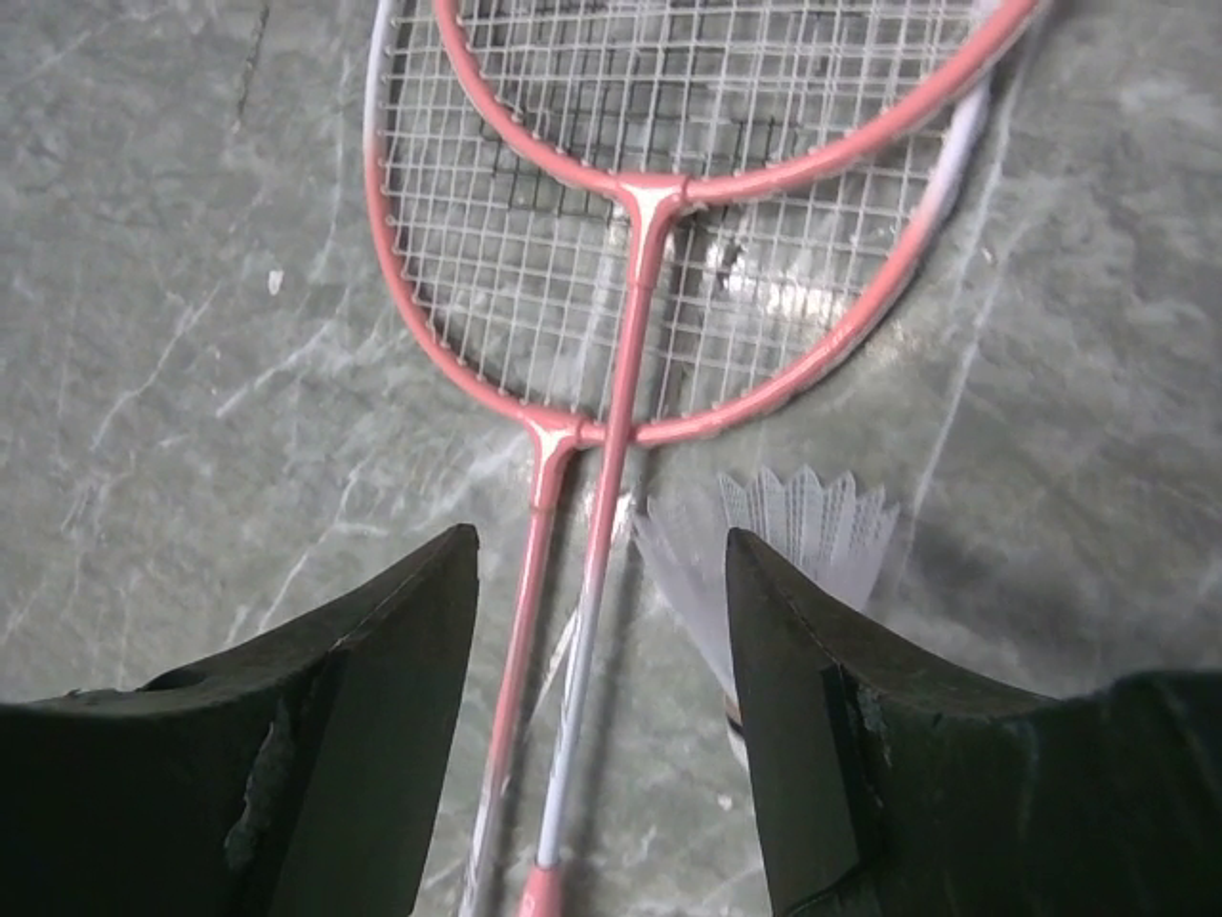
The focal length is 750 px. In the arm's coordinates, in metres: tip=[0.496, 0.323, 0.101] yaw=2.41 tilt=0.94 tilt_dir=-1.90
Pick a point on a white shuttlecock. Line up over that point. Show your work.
White shuttlecock: pixel (829, 530)
Going straight down, the gripper lands at: (734, 509)
Gap right in the picture ~ 0.029 m
Gap up in the picture ~ -0.004 m
Picture right, in the arm's axes = (cos(yaw), sin(yaw)) = (cos(2.41), sin(2.41)) = (-0.744, 0.668)
Picture up, in the arm's axes = (-sin(yaw), cos(yaw)) = (-0.668, -0.744)
Move = gap right * picture right + gap up * picture up = 0.029 * (-0.744, 0.668) + (-0.004) * (-0.668, -0.744) = (-0.019, 0.022) m
Goal = tip + move = (0.496, 0.323) + (-0.019, 0.022) = (0.477, 0.345) m
Length of the move = sqrt((-0.019)**2 + 0.022**2) = 0.029 m
Lined up before moving (within 0.02 m)? 0.029 >= 0.02, so no
